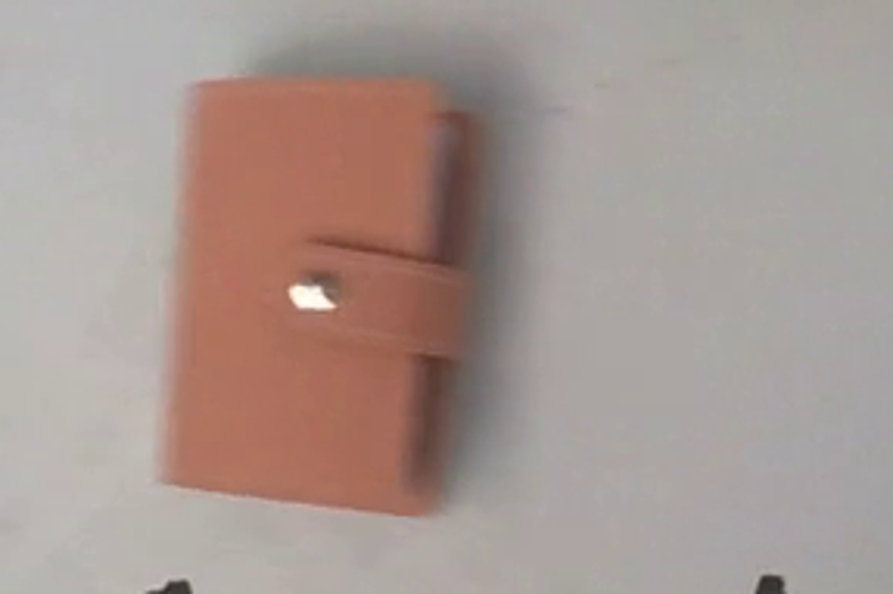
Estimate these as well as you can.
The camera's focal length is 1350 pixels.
Could a parallel gripper set to 13 centimeters close around the reddish-brown card holder at (x=328, y=219)?
[A] Yes
[B] No
=> A
What depth would a depth sensor at the camera report for the reddish-brown card holder at (x=328, y=219)?
[A] 17 centimeters
[B] 62 centimeters
[C] 33 centimeters
[D] 117 centimeters
=> C
